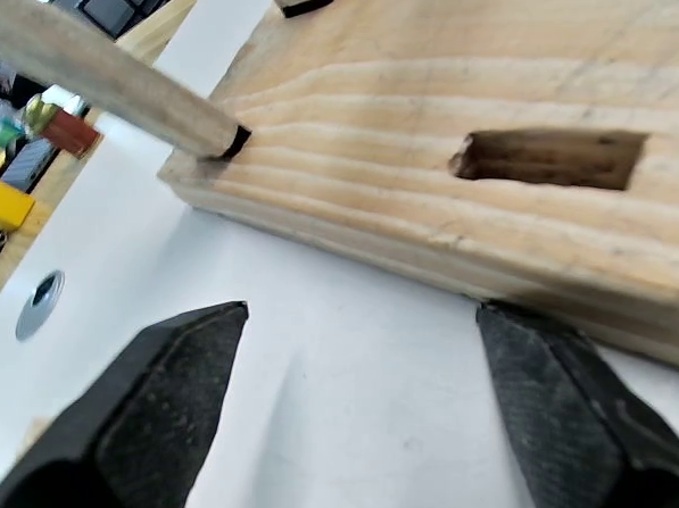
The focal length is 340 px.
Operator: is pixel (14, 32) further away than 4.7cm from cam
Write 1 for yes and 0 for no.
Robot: 1
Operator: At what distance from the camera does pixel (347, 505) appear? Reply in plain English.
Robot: The camera sees pixel (347, 505) at a depth of 9.0cm.
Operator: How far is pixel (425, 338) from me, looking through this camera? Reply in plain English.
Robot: Pixel (425, 338) lies at roughly 10.1cm from the camera.
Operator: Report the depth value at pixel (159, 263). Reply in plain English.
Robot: Pixel (159, 263) lies at roughly 20.5cm from the camera.
